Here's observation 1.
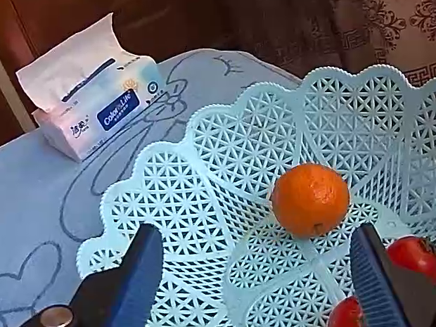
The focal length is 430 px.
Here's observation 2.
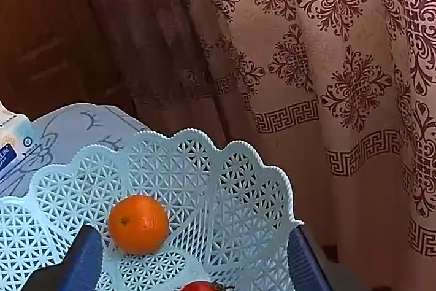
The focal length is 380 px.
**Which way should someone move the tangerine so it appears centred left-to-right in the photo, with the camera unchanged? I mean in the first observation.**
Left

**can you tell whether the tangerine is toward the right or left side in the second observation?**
Left

